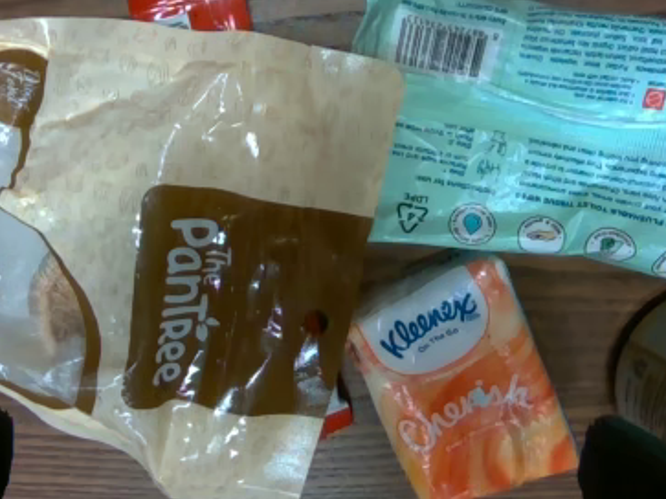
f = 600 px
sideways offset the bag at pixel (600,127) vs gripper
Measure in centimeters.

About 8.2 centimeters to the right.

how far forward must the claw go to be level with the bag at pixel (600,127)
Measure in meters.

About 0.087 meters.

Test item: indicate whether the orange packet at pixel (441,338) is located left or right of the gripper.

Confirmed: right.

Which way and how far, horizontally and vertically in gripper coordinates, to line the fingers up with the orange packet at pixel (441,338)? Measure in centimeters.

It's 4.1 centimeters to the right and 3.1 centimeters down.

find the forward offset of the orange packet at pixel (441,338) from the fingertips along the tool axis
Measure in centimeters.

Approx. 7.3 centimeters.

